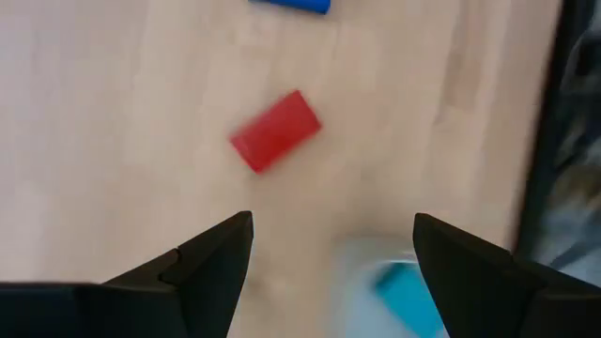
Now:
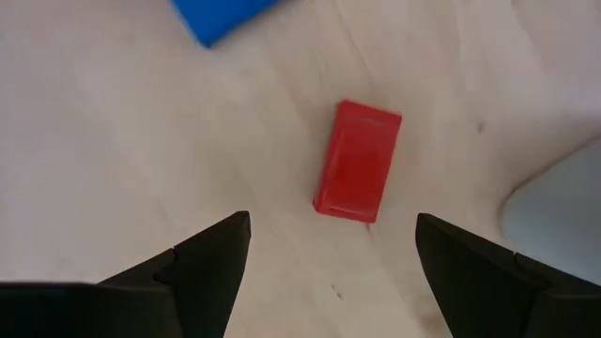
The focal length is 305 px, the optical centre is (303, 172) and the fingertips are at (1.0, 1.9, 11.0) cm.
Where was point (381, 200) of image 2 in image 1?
[271, 165]
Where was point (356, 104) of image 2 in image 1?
[302, 98]
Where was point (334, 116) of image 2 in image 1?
[285, 95]
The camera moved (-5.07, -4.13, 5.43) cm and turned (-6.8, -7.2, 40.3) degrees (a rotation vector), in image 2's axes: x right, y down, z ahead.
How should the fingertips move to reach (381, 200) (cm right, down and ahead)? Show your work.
Match in image 1: (271, 165)
Lens distortion: small
Without the rotation = (271, 165) rotated by (6.8, 7.2, -40.3) degrees = (297, 141)
Disparity in x = 297 - 381 = -84 px
Pixels from centre = 297 - 303 = -6 px
Depth = (focal length * move right - pixels from centre * move ahead) / disparity = (305 * (-5.07) - (-6) * 5.43) / (-84) = (-1546.35 - (-32.58)) / (-84) = -1513.77 / (-84) = 18.0 cm
Right of the camera = (x - centre x) * depth / focal length = (381 - 303) * 18.0 / 305 = 4.6 cm
Down from the camera = (y - centre y) * depth / focal length = (200 - 172) * 18.0 / 305 = 1.7 cm
Offset = (right, down, depth) - fingertips = (4.6, 1.7, 18.0) - (1.0, 1.9, 11.0) = (3.6, -0.2, 7.0) cm
Would the fingertips close on that exact spot? no
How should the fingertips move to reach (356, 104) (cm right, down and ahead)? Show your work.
Match in image 1: (302, 98)
Lens distortion: small
Without the rotation = (302, 98) rotated by (6.8, 7.2, -40.3) degrees = (276, 68)
Disparity in x = 276 - 356 = -80 px
Pixels from centre = 276 - 303 = -27 px
Depth = (focal length * move right - pixels from centre * move ahead) / disparity = (305 * (-5.07) - (-27) * 5.43) / (-80) = (-1546.35 - (-146.61)) / (-80) = -1399.74 / (-80) = 17.5 cm
Right of the camera = (x - centre x) * depth / focal length = (356 - 303) * 17.5 / 305 = 3.0 cm
Down from the camera = (y - centre y) * depth / focal length = (104 - 172) * 17.5 / 305 = -3.9 cm
Offset = (right, down, depth) - fingertips = (3.0, -3.9, 17.5) - (1.0, 1.9, 11.0) = (2.0, -5.8, 6.5) cm
Would the fingertips close on that exact spot? no
